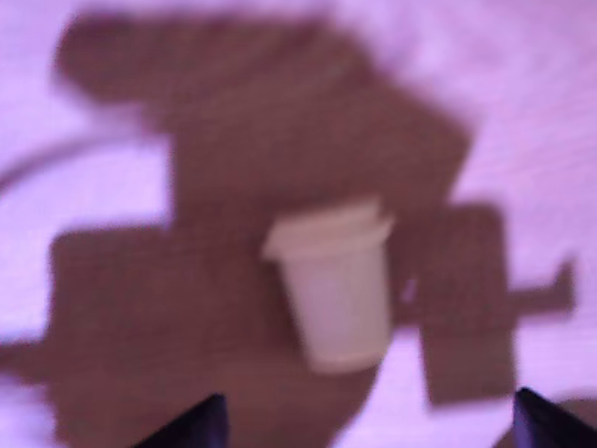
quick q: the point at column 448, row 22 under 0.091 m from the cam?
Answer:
Nope.
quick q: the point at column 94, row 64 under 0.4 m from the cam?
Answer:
Yep.
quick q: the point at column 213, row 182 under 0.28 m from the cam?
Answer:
Yep.
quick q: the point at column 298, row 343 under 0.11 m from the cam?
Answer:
Nope.
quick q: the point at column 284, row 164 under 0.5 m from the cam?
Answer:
Yep.
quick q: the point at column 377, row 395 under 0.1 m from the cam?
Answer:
Nope.
